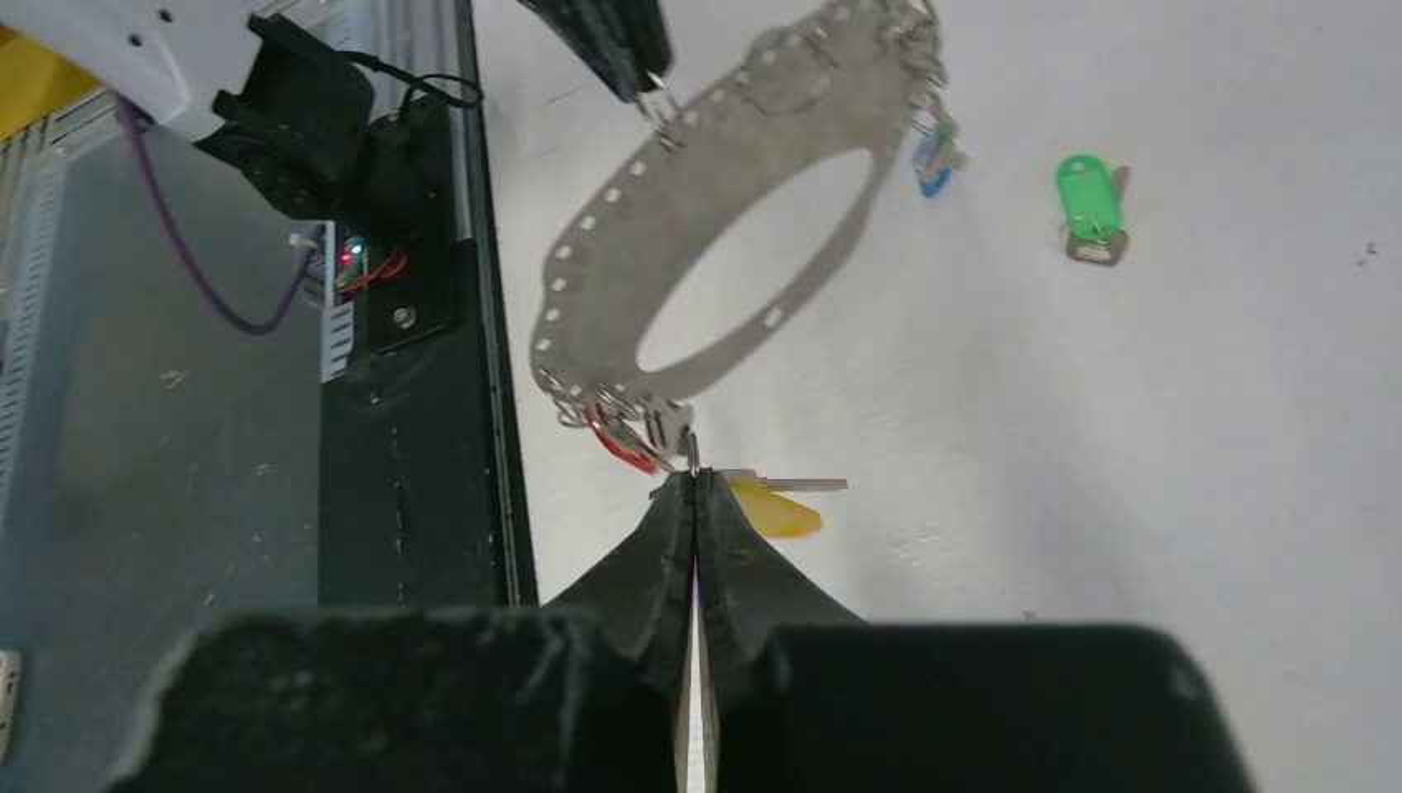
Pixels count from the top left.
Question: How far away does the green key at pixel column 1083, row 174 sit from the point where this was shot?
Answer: 33.8 centimetres

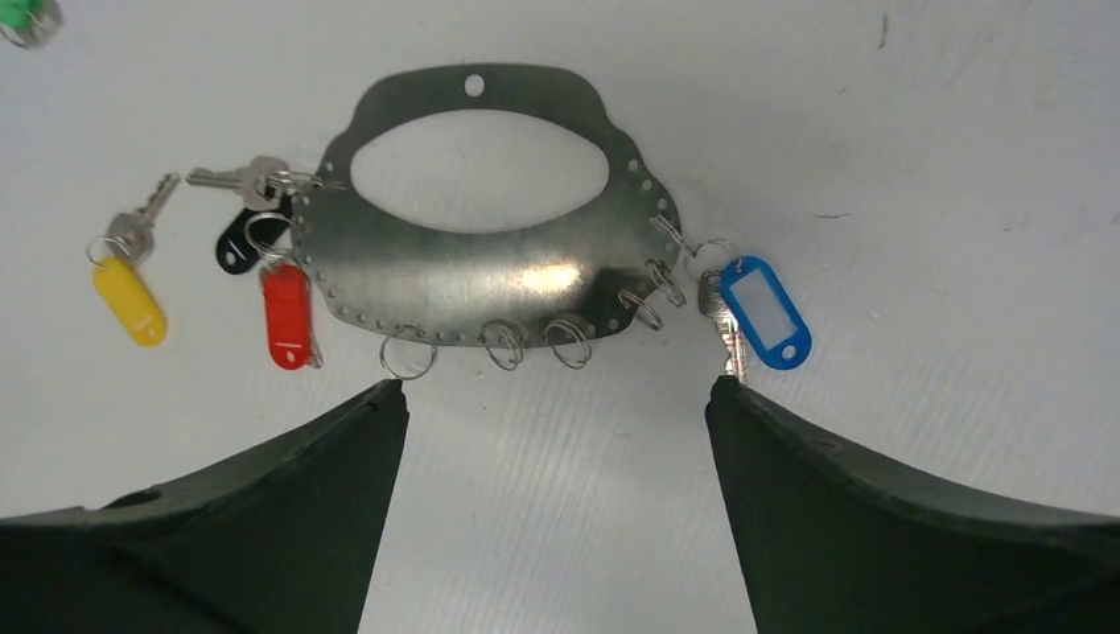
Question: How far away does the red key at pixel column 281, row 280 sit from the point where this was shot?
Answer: 26.4 centimetres

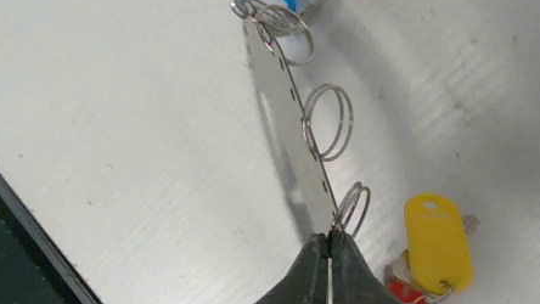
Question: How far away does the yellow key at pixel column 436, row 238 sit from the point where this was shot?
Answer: 24.0 centimetres

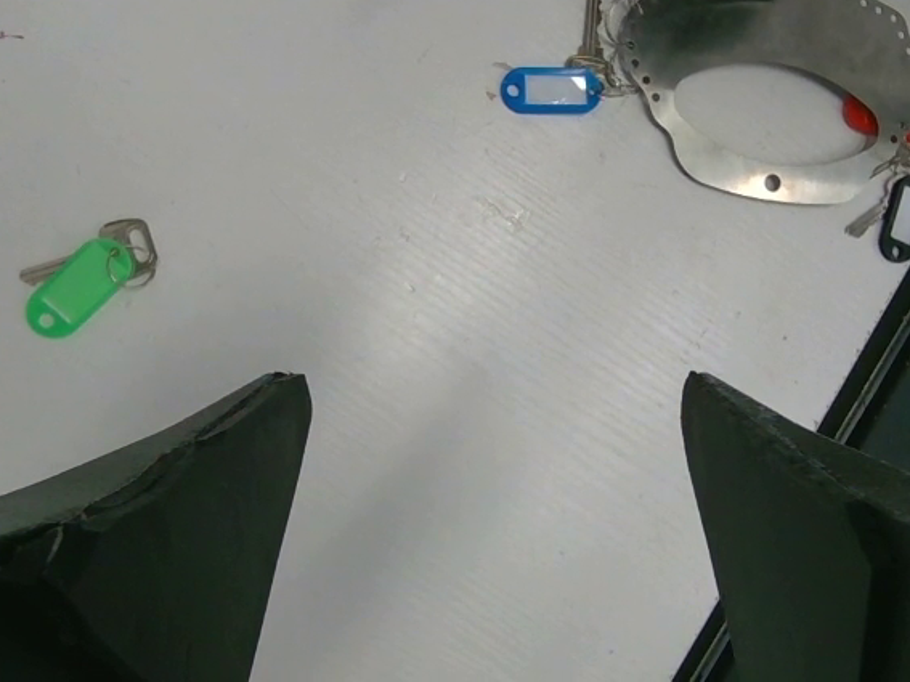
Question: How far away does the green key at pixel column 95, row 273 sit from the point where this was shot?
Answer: 28.3 centimetres

